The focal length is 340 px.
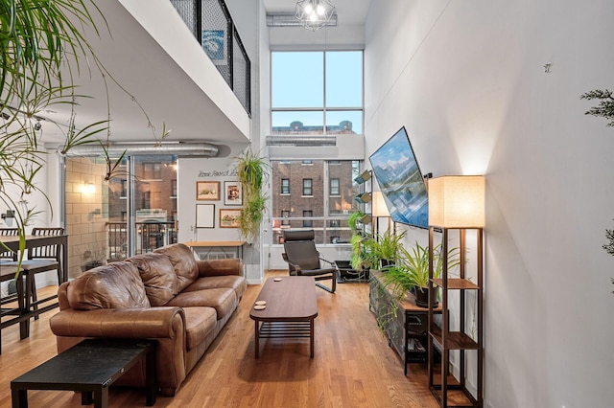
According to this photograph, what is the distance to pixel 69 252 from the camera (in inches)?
252

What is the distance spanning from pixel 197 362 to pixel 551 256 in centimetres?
284

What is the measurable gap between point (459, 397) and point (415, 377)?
15.0 inches

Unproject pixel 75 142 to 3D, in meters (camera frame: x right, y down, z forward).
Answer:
(-0.71, -0.19, 1.06)

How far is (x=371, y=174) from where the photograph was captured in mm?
6246

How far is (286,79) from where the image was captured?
7.74m

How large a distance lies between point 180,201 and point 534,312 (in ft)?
18.9

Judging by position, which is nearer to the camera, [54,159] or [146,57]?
[146,57]

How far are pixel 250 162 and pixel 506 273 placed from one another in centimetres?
457

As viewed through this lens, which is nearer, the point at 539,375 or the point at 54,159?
the point at 539,375

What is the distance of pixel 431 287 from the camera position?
260 cm

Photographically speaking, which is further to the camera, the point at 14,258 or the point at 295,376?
the point at 14,258

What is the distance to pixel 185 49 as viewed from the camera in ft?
9.60

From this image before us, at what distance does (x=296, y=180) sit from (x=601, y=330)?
21.2ft

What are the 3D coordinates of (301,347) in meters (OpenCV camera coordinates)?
(-0.05, 1.44, 3.46)

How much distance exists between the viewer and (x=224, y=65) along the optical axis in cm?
457

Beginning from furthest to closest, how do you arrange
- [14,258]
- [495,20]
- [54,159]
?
[54,159]
[14,258]
[495,20]

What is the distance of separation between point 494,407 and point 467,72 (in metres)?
2.34

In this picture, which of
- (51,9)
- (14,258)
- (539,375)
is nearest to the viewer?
(51,9)

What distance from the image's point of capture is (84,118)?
453cm

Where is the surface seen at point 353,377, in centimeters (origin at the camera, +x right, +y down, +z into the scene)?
(39, 144, 285)

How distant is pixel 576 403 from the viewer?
5.23 feet

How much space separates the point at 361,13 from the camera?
714 cm
